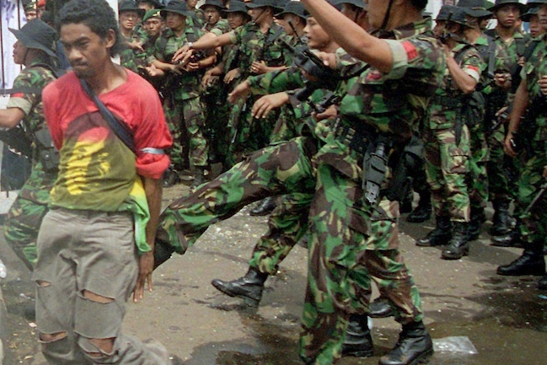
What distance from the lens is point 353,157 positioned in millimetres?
4177

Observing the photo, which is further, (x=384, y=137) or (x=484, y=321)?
(x=484, y=321)

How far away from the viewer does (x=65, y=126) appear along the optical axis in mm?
3693

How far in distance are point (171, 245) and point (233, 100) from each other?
1.34 meters

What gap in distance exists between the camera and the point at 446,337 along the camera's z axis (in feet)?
18.0

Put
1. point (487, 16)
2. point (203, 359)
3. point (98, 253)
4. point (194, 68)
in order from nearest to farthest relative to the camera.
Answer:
point (98, 253) → point (203, 359) → point (487, 16) → point (194, 68)

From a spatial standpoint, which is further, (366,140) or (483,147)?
(483,147)

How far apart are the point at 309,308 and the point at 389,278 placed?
88cm

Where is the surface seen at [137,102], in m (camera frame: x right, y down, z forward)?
(-0.55, -0.33, 3.65)

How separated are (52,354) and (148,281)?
0.52 m

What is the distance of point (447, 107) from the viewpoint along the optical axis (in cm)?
767

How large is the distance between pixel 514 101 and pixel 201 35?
16.4 ft

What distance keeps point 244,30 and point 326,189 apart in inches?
227

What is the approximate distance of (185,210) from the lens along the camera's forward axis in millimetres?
4370

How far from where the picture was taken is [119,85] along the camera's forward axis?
3699mm

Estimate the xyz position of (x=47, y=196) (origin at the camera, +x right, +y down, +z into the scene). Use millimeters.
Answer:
(-1366, 87, 5422)

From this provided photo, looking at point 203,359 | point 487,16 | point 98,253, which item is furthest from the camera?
point 487,16

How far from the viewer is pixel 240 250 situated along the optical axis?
297 inches

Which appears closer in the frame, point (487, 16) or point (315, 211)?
point (315, 211)

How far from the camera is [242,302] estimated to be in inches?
236

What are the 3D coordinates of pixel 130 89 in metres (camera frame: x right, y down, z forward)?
(-0.59, -0.38, 3.68)

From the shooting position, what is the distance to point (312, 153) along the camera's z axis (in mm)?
4523

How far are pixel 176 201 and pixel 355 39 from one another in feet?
4.44
